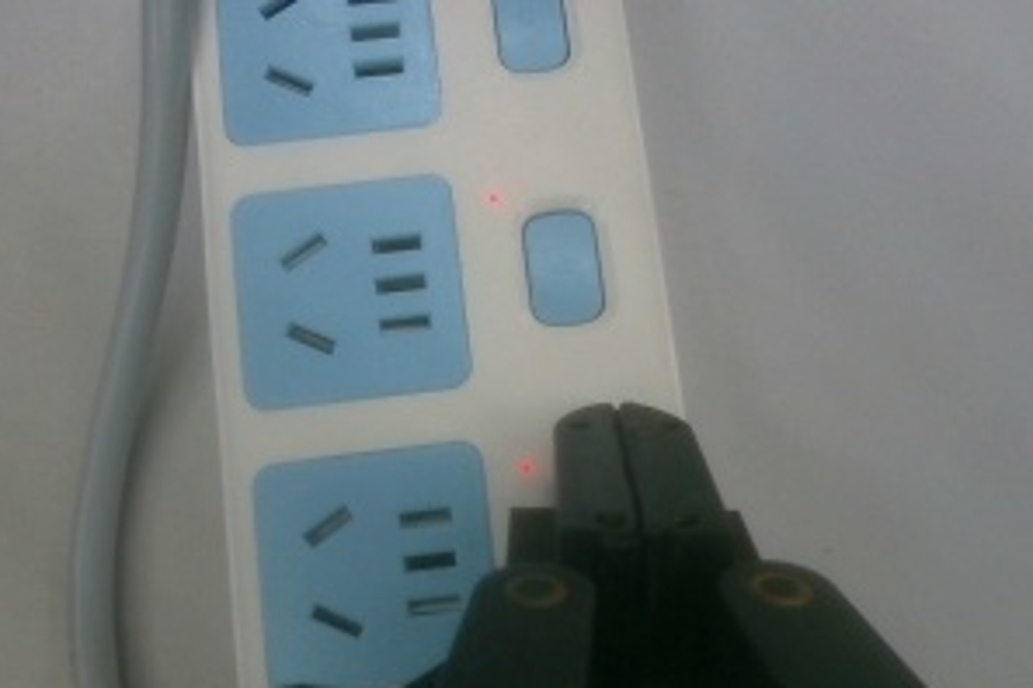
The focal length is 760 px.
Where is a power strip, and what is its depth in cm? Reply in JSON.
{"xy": [439, 290], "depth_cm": 11.4}
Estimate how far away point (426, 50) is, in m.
0.119
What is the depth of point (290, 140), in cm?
11.7
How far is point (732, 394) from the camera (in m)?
0.143
